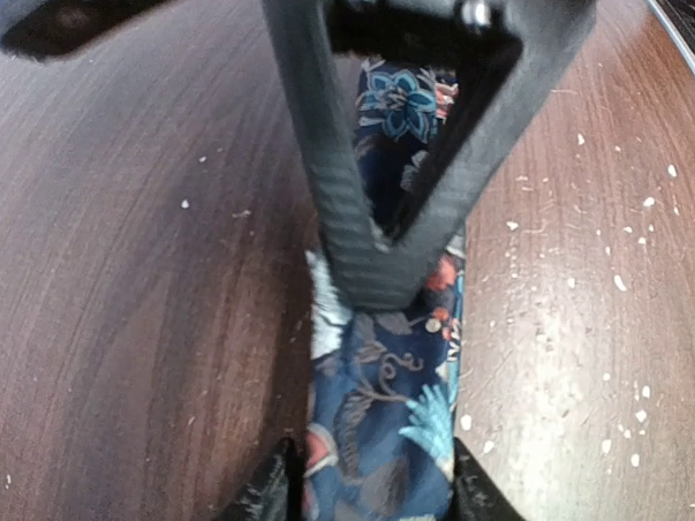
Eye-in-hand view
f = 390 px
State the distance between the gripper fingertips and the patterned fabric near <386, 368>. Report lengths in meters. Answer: The patterned fabric near <386, 368> lies roughly 0.034 meters from the fingertips.
